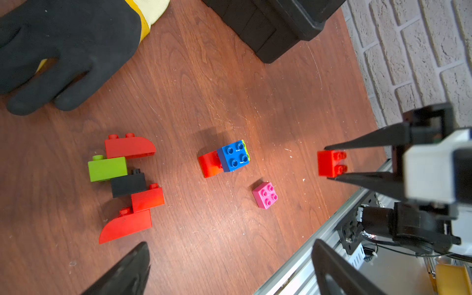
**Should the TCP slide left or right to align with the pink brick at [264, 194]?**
right

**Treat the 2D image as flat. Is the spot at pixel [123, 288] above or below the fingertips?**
below

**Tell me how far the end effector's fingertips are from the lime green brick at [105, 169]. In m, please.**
0.153

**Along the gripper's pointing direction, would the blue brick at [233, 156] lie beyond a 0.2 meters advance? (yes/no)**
no

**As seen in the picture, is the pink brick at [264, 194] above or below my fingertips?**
above

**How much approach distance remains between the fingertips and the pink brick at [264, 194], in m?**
0.154

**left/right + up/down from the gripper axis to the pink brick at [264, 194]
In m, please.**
0.054 right, then 0.096 down

